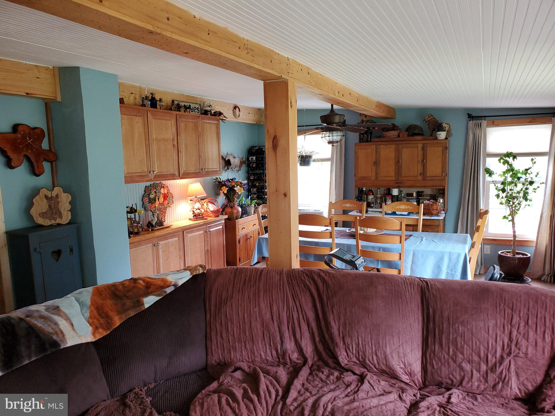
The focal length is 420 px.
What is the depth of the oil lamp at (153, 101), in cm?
450.6
